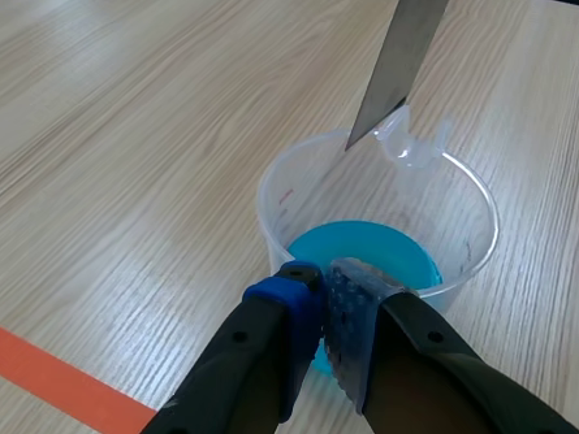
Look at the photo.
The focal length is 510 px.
<question>Of the point at (20, 260) and the point at (243, 55), which one is farther from the camera?
A. the point at (20, 260) B. the point at (243, 55)</question>
<answer>B. the point at (243, 55)</answer>
<question>How far is the point at (500, 92) from me, looking through this camera?
A. 270 mm B. 418 mm</question>
<answer>B. 418 mm</answer>
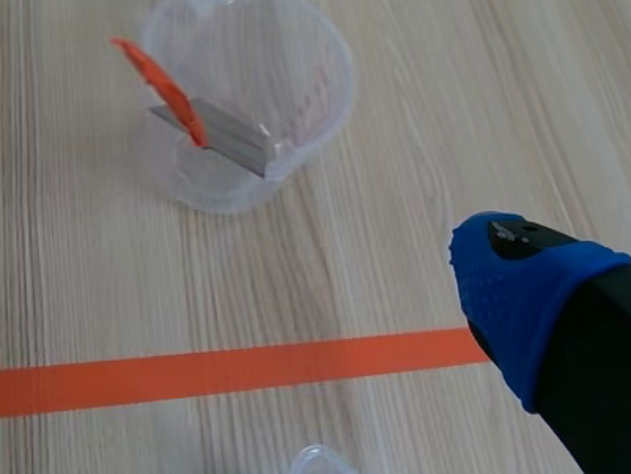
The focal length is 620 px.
<question>Of the point at (125, 185) and the point at (11, 325), which one is farther from the camera?
A. the point at (125, 185) B. the point at (11, 325)</question>
<answer>A. the point at (125, 185)</answer>
<question>How far is the point at (96, 279) from me, looking through this camera?
A. 286 mm B. 184 mm</question>
<answer>A. 286 mm</answer>
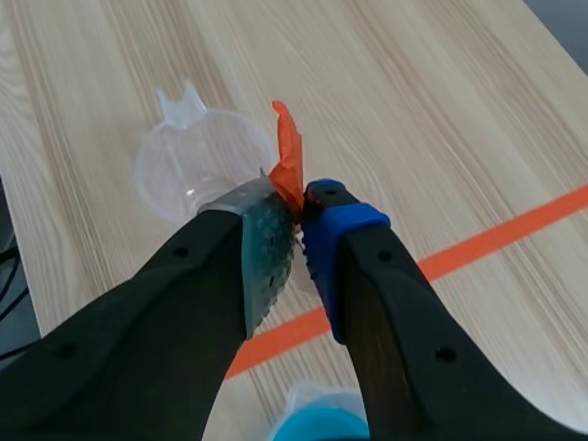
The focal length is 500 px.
<question>Of the point at (423, 327) and the point at (93, 196), which one is farther from the camera?
A. the point at (423, 327) B. the point at (93, 196)</question>
<answer>B. the point at (93, 196)</answer>
<question>How far is the point at (33, 270) from me, looking through this camera?
A. 399 mm B. 620 mm</question>
<answer>A. 399 mm</answer>
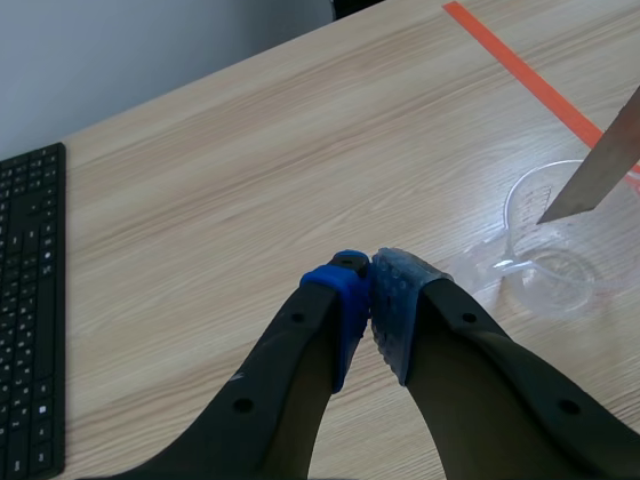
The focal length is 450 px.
<question>Of the point at (320, 439) and the point at (114, 190), which one is farther from the camera?
A. the point at (114, 190) B. the point at (320, 439)</question>
<answer>A. the point at (114, 190)</answer>
<question>How far is the point at (520, 176) from me, looking through this camera?
A. 745 mm B. 400 mm</question>
<answer>B. 400 mm</answer>
